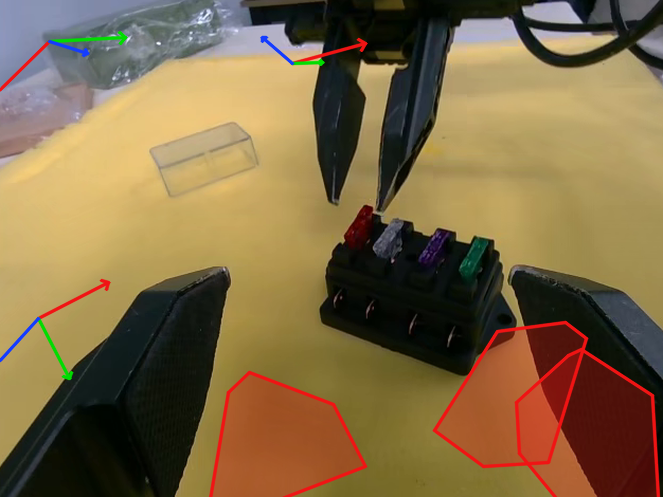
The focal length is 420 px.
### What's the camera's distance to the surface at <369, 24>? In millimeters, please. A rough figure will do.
approximately 172 millimetres

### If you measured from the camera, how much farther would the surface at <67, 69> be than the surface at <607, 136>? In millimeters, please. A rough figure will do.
approximately 294 millimetres

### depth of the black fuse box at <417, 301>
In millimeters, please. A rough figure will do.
approximately 152 millimetres

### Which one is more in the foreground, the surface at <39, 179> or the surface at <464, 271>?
the surface at <464, 271>

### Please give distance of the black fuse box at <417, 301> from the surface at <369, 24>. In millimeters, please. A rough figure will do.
approximately 115 millimetres

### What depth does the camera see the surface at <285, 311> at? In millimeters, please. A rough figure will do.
approximately 186 millimetres

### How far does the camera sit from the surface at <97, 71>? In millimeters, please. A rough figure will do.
approximately 530 millimetres

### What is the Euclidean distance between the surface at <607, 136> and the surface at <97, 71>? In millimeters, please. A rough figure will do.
approximately 565 millimetres

